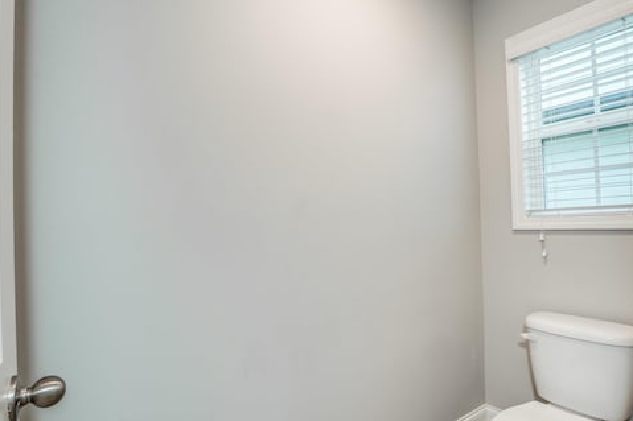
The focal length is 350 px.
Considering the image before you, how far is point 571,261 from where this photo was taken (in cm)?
166

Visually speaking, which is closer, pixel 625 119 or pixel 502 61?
pixel 625 119

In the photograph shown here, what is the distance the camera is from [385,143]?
5.42 feet

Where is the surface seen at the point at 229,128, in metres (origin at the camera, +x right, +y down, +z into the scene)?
(-0.30, -0.28, 1.21)

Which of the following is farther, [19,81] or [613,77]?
[613,77]

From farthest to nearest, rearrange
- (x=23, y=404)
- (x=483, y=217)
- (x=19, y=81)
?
1. (x=483, y=217)
2. (x=19, y=81)
3. (x=23, y=404)

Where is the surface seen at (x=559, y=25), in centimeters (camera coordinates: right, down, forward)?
(122, -92, 169)

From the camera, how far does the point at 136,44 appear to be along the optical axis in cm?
106

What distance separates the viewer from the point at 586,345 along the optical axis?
4.68 feet

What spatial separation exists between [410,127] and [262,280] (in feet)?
3.56

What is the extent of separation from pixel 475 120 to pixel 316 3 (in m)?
1.19

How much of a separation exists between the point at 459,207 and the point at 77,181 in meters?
1.77

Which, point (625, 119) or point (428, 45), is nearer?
point (625, 119)

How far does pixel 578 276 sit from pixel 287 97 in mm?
1612

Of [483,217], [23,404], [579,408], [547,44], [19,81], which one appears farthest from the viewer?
[483,217]

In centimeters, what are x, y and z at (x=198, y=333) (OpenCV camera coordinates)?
(-38, 40, 112)

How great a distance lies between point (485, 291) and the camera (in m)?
2.02

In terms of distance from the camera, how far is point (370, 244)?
5.17ft

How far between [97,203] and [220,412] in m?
0.77

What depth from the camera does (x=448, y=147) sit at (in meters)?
1.93

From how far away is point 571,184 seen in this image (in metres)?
1.69

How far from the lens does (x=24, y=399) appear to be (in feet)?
2.00

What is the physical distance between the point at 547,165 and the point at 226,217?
166 centimetres
